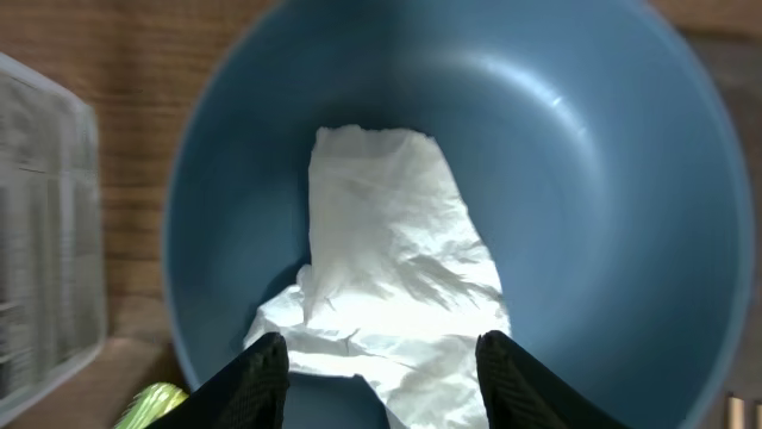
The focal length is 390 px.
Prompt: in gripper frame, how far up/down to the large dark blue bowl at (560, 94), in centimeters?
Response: 4.6 cm up.

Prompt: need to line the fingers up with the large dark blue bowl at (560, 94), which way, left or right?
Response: Right!

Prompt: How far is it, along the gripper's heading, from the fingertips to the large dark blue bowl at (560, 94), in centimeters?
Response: 9.8 cm.

